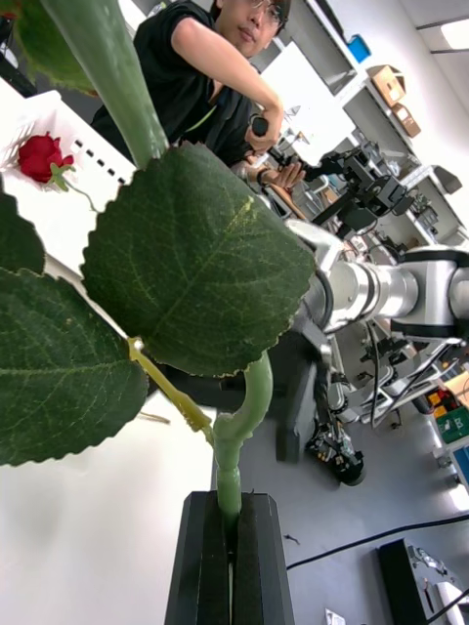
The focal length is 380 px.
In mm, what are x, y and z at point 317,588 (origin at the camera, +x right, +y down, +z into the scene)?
(379, 1239, 1700)

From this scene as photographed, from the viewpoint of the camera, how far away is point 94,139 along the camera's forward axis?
71.8 cm

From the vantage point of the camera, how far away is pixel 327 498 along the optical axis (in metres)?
2.19

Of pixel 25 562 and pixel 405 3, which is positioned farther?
pixel 405 3

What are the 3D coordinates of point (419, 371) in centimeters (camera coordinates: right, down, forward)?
(105.2, 33.1, 214.5)

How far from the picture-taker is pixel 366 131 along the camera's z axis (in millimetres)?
5075

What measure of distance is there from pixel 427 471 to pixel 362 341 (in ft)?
4.93

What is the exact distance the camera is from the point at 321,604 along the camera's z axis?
1.66 meters

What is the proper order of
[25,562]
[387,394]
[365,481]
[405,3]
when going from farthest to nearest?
[405,3]
[365,481]
[387,394]
[25,562]

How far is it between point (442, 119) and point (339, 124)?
119.10 inches

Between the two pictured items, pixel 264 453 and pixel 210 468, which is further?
pixel 264 453

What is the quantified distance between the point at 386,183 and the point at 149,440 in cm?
73.3

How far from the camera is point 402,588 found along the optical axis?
1.96 meters

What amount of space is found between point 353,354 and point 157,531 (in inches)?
146.90

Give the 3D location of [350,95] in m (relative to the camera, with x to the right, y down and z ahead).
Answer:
(1.499, -2.778, 4.835)

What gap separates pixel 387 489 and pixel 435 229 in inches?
153.43

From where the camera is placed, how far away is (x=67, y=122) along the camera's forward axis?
699mm

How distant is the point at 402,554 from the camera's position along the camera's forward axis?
6.866 feet

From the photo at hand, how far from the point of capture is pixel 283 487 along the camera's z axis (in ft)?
6.43

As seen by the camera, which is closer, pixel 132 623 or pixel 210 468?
pixel 132 623

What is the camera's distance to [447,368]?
212.6 cm

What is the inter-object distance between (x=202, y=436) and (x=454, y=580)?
8.298 feet

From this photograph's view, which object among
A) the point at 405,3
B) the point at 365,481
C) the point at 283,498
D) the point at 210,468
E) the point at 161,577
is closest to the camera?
the point at 161,577
